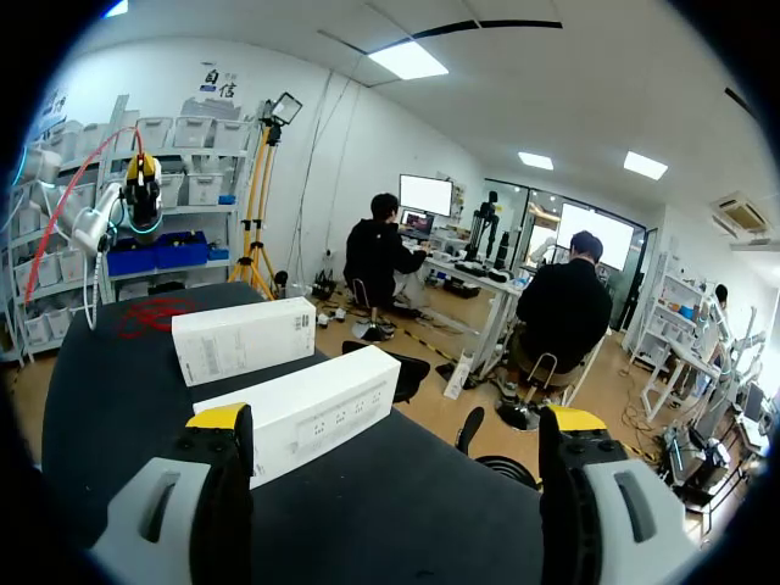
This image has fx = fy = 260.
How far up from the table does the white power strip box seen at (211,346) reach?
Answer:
11.1 cm
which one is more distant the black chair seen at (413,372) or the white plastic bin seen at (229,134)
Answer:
the white plastic bin
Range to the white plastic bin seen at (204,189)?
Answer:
128.6 cm
